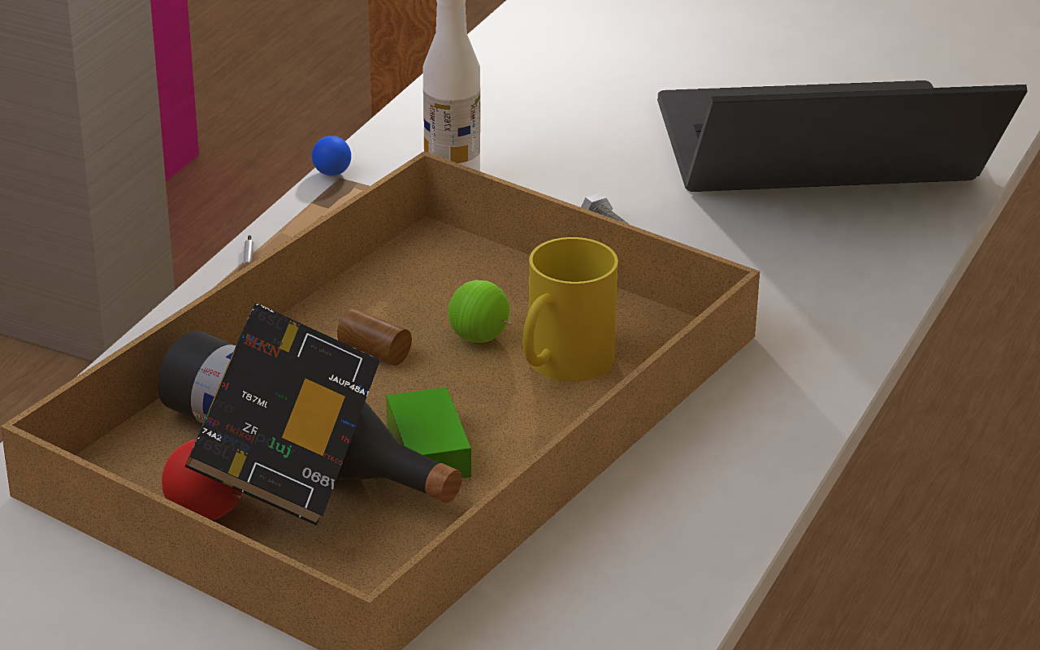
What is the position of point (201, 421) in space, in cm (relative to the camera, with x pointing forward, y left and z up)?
(209.0, 28.6, -8.6)

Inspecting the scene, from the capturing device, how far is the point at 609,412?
204.2 centimetres

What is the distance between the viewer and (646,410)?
2.103 metres

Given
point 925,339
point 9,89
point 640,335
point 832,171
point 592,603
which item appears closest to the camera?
point 592,603

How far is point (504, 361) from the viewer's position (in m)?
2.208

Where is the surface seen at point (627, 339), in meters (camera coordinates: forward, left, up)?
(2.243, -0.104, -0.014)

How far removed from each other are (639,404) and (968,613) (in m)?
1.215

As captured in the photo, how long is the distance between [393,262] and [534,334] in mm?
277

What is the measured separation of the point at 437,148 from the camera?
2450 millimetres

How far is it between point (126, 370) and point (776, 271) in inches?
26.50

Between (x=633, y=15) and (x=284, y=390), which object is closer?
(x=284, y=390)

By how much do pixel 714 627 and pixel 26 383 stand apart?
192.8cm

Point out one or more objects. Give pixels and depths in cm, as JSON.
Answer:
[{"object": "ball", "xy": [331, 155], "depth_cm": 248.2}, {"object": "cylinder", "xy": [374, 336], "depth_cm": 218.8}]

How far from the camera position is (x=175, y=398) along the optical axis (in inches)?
82.25

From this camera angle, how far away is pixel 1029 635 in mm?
3111

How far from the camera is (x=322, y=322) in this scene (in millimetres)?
2262

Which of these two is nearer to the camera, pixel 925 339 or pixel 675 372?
pixel 675 372

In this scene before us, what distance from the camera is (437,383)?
2.178 metres
